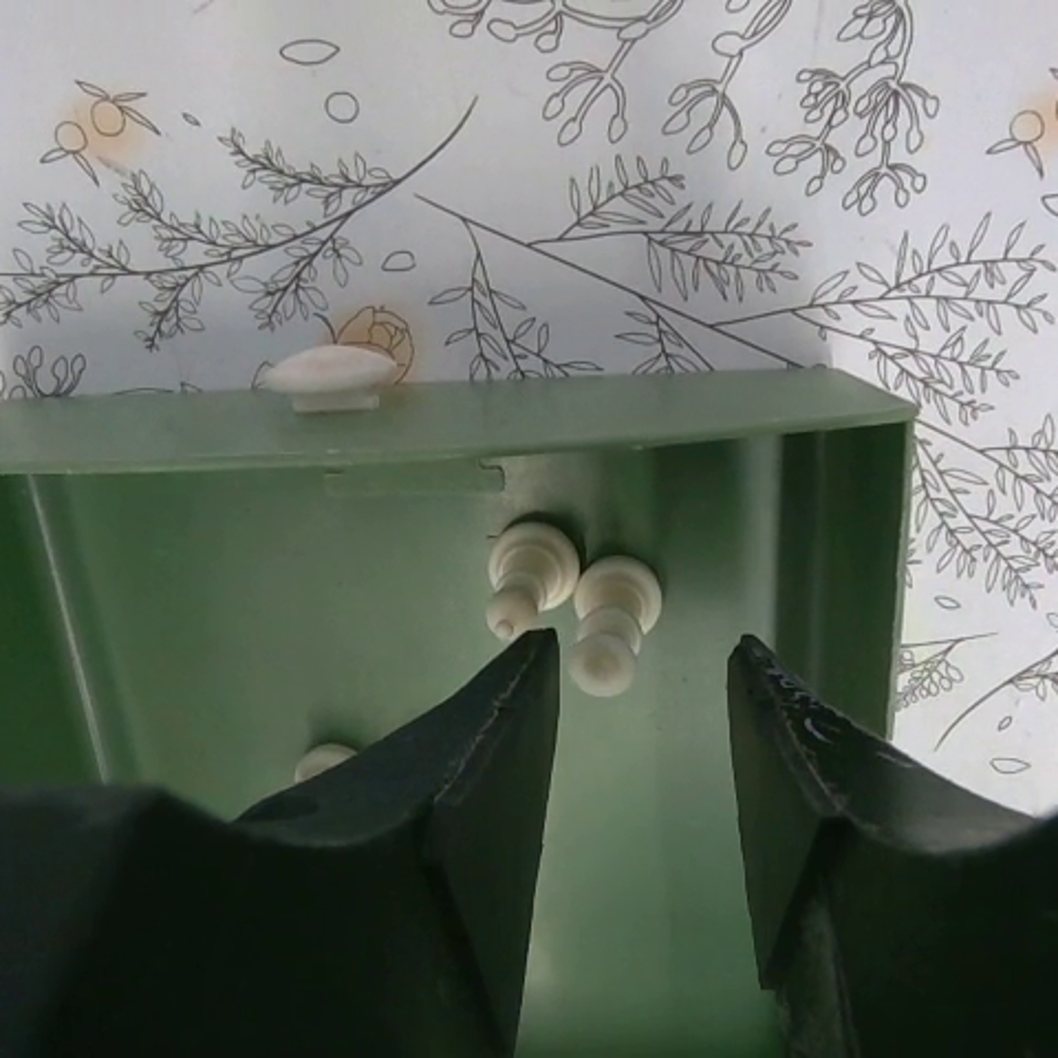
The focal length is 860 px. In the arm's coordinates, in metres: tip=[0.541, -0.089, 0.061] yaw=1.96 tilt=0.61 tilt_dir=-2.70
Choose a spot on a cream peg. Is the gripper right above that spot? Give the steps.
Cream peg: pixel (607, 657)
Where the gripper would land: (646, 595)
Error right in the image ≈ -0.006 m
Error up in the image ≈ -0.004 m
Image right, in the arm's axes = (cos(yaw), sin(yaw)) = (cos(1.96), sin(1.96)) = (-0.379, 0.925)
Image up, in the arm's axes = (-sin(yaw), cos(yaw)) = (-0.925, -0.379)
Move = error right × image right + error up × image up = -0.006 × (-0.379, 0.925) + (-0.004) × (-0.925, -0.379) = (0.006, -0.004) m
New position = tip + move = (0.541, -0.089) + (0.006, -0.004) = (0.547, -0.093) m
Distance to move = √(0.006² + (-0.004)²) = 0.007 m
Lined up (within 0.02 m)? 0.007 < 0.02, so yes
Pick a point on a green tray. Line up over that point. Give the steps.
Green tray: pixel (386, 422)
Where the gripper would land: (646, 595)
Error right in the image ≈ -0.040 m
Error up in the image ≈ 0.039 m
Image right, in the arm's axes = (cos(yaw), sin(yaw)) = (cos(1.96), sin(1.96)) = (-0.379, 0.925)
Image up, in the arm's axes = (-sin(yaw), cos(yaw)) = (-0.925, -0.379)
Move = error right × image right + error up × image up = -0.040 × (-0.379, 0.925) + 0.039 × (-0.925, -0.379) = (-0.021, -0.052) m
New position = tip + move = (0.541, -0.089) + (-0.021, -0.052) = (0.520, -0.141) m
Distance to move = √((-0.021)² + (-0.052)²) = 0.056 m
Already lined up (within 0.02 m)? 0.056 ≥ 0.02, so no
